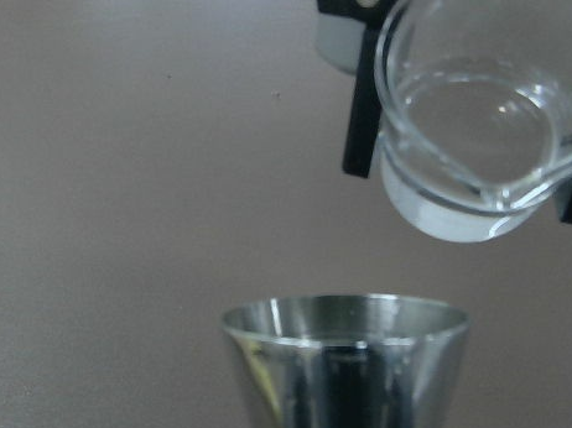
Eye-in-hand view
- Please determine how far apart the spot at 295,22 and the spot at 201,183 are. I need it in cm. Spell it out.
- Twenty-four centimetres.
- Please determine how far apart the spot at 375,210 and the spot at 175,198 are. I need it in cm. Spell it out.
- Thirteen centimetres.
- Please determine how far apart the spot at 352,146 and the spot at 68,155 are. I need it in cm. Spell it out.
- Thirty-two centimetres.
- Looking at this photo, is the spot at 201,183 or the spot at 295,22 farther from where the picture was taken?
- The spot at 295,22.
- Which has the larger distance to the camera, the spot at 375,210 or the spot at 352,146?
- The spot at 375,210.
